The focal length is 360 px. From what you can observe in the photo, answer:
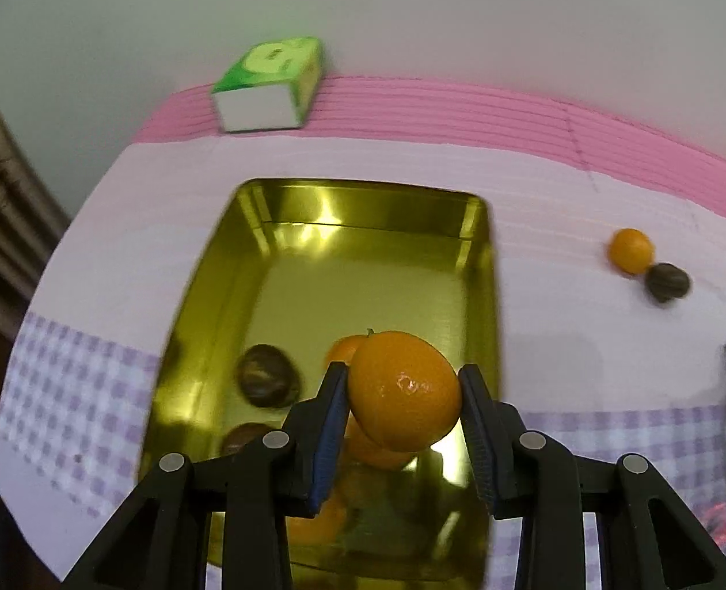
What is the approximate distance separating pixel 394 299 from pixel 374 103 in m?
0.25

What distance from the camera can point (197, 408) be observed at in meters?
0.20

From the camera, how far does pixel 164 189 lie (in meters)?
0.31

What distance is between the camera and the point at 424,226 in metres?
0.25

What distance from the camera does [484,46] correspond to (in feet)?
1.08

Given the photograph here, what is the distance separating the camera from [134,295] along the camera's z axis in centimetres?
24.8

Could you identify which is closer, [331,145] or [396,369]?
[396,369]

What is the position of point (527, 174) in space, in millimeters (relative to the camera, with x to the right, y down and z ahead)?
(152, -112, 291)

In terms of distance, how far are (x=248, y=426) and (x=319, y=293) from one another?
0.331 ft

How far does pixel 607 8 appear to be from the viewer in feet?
0.76

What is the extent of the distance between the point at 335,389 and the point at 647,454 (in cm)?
22.1

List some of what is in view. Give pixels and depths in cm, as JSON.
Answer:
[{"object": "gold tin", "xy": [308, 236], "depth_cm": 26.4}, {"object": "green tissue box", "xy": [268, 84], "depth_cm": 29.7}]

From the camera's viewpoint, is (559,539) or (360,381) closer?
(559,539)

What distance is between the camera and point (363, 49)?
366mm

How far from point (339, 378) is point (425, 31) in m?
0.41

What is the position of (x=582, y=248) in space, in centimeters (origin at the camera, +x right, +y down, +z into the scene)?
(17.9, -3.7, 24.8)

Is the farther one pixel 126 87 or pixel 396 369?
pixel 126 87

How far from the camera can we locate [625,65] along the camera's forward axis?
28.3 centimetres
